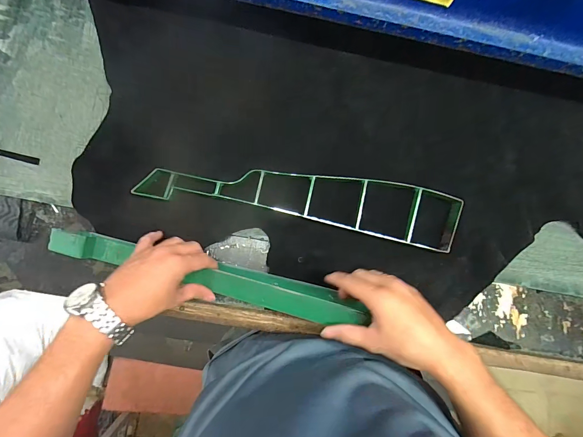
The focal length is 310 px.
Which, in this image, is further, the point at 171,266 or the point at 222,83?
the point at 222,83

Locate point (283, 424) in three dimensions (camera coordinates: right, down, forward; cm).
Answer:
(-0.6, 15.9, 23.8)

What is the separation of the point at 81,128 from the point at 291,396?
0.50 meters

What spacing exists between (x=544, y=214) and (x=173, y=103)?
64.6 cm

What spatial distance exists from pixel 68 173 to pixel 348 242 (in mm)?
455

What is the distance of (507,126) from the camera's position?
55.8cm

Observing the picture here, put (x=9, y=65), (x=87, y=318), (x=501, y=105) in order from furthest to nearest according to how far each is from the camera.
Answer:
(x=501, y=105)
(x=9, y=65)
(x=87, y=318)

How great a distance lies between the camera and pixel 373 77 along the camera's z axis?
52.1 cm

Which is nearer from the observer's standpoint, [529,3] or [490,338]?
[529,3]

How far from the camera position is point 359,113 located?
21.01 inches

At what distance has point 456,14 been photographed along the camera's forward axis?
0.42 meters

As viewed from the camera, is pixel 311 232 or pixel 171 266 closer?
pixel 171 266

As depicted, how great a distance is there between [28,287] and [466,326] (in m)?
0.72

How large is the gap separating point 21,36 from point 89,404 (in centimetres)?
144.8

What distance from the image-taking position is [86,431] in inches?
50.81

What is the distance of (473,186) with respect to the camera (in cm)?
53.9

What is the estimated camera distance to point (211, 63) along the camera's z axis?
19.09 inches

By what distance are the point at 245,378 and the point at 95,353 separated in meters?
0.16

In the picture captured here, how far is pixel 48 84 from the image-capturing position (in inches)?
19.26

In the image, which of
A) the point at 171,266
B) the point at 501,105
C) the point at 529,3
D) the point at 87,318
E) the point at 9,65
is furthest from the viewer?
the point at 501,105

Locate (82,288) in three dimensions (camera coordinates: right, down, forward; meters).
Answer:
(-0.232, 0.078, 0.342)

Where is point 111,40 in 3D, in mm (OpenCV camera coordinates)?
(-292, -289, 500)

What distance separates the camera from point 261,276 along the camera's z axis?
0.51m
